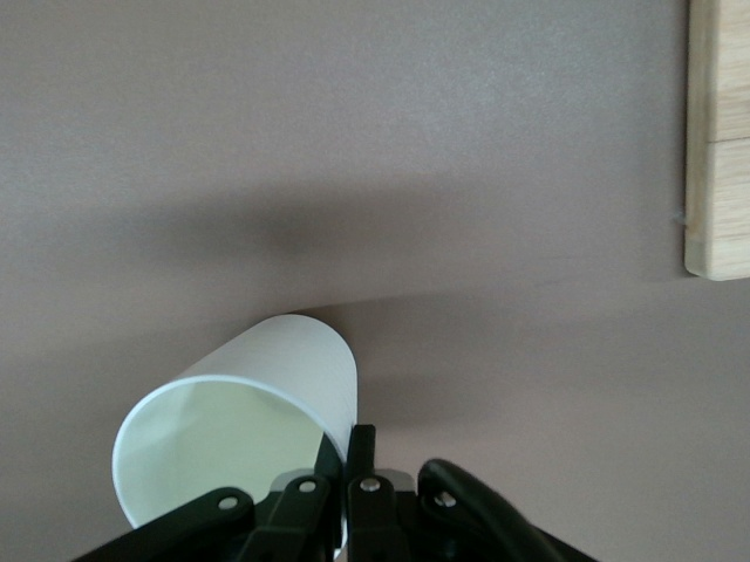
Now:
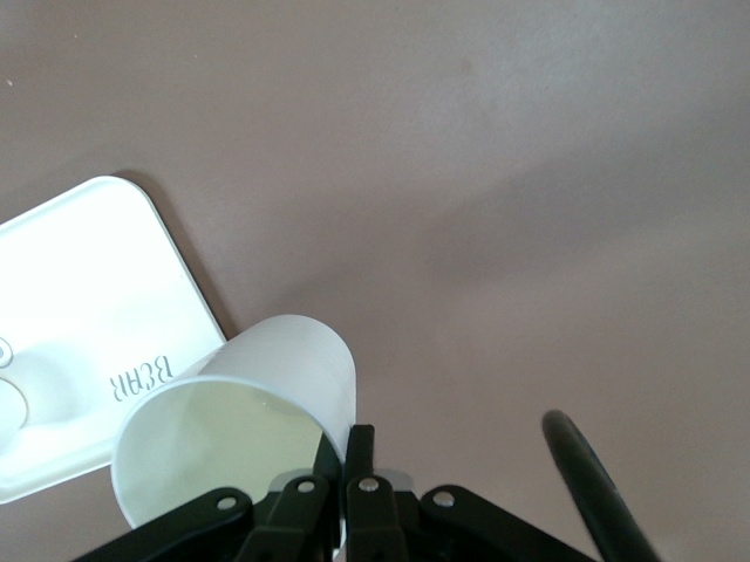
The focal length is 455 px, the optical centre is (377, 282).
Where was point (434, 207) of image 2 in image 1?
out of view
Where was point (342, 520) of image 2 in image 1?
on the gripper
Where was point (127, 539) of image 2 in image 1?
on the gripper
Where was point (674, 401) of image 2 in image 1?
hidden
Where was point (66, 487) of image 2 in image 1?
out of view
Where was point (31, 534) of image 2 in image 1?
out of view
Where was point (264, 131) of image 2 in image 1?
out of view
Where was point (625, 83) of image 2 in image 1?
[126, 31]
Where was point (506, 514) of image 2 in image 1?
on the gripper
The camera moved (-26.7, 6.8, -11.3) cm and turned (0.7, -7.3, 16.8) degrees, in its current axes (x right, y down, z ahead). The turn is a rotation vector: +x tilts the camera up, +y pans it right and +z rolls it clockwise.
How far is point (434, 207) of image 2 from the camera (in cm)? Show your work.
Same point in image 1: out of view, so can't triangulate
Depth ≈ 33.5 cm
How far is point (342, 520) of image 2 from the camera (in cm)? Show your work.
Same point in image 1: it moves with the camera, so can't triangulate
Depth ≈ 12.9 cm
